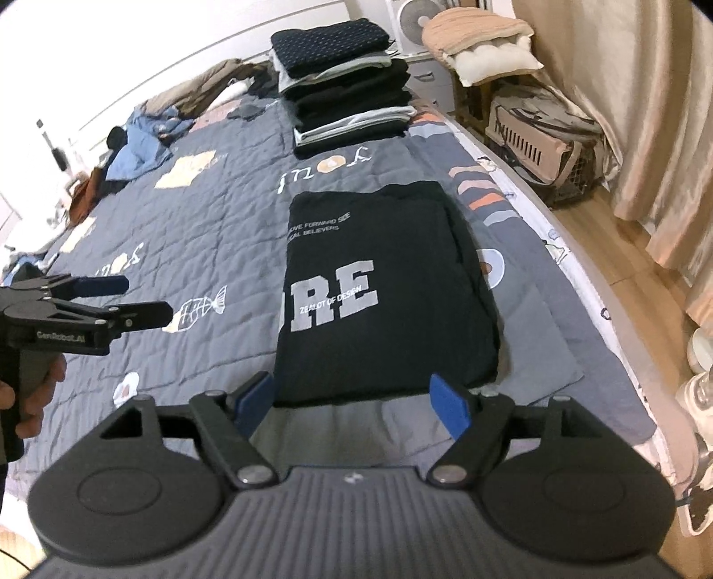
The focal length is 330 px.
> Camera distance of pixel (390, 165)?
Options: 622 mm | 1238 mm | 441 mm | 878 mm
622 mm
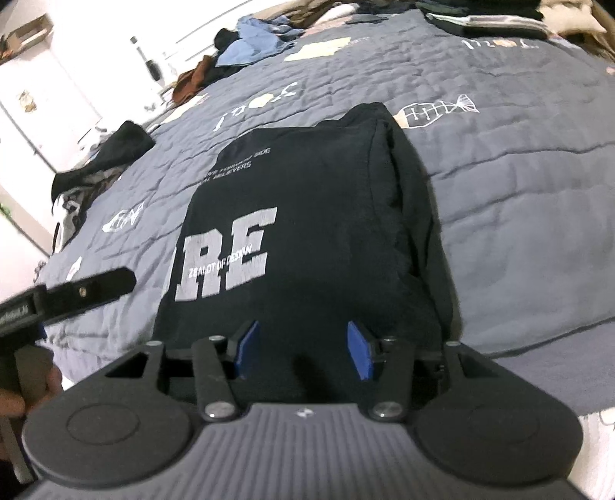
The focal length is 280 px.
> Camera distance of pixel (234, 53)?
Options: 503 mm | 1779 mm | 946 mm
946 mm
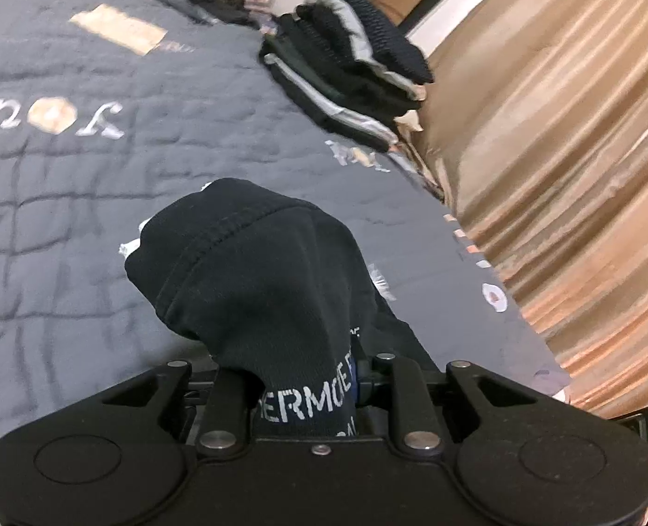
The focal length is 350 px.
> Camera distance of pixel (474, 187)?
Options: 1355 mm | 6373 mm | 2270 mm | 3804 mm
1355 mm
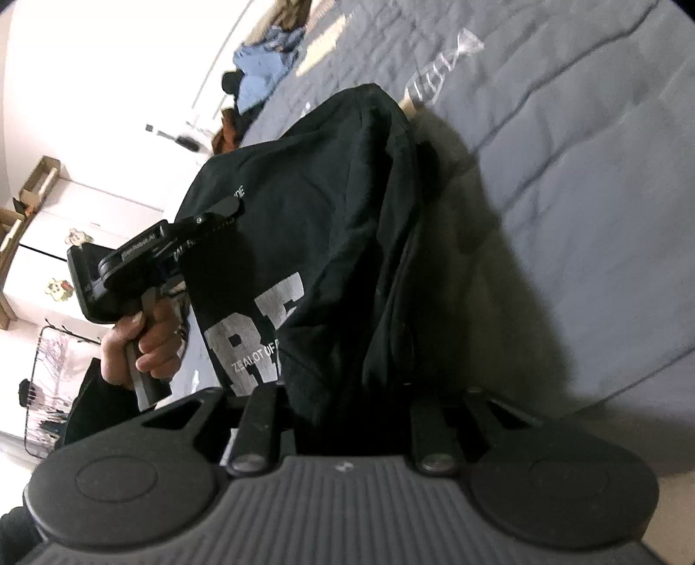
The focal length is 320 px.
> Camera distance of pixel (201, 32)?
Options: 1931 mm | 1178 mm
1178 mm
